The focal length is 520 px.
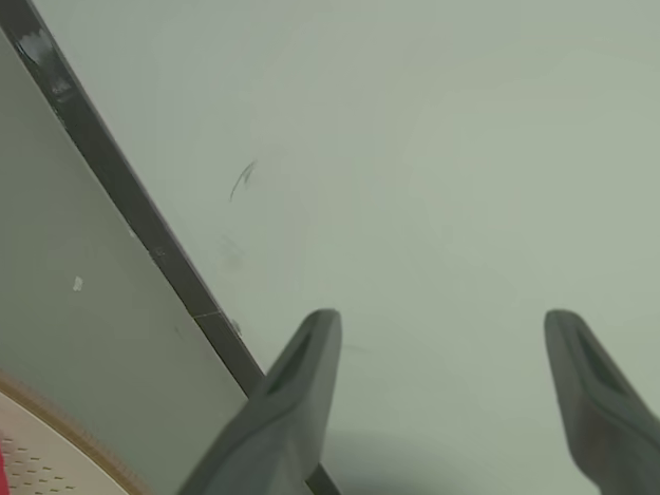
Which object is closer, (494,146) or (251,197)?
(494,146)

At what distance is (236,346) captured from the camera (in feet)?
2.442

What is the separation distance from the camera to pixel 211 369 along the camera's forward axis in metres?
0.743

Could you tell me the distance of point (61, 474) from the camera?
40.7cm

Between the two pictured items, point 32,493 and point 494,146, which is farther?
point 494,146

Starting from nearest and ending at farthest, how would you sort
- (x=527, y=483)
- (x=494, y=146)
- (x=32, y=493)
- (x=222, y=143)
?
(x=32, y=493)
(x=494, y=146)
(x=222, y=143)
(x=527, y=483)

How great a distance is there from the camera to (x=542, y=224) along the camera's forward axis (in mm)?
528

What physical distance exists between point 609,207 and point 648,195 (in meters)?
0.040

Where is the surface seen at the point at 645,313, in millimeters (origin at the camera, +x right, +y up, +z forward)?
(365, -76, 538)

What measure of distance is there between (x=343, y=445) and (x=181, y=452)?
24.5 cm

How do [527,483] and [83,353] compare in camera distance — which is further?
[527,483]

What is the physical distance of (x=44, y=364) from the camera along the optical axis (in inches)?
21.37

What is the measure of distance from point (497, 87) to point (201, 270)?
0.423 m

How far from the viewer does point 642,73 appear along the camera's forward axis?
1.419ft

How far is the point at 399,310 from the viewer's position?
63.9 cm

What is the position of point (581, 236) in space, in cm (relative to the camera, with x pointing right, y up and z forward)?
(26.9, 1.4, 52.1)

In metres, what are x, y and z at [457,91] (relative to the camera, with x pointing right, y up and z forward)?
(0.122, 0.151, 0.495)

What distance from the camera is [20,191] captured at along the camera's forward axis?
571 mm

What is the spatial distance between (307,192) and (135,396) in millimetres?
298

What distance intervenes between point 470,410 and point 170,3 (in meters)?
0.584

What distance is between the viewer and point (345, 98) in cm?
53.3

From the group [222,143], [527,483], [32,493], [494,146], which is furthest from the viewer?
[527,483]

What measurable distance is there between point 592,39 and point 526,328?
330 mm
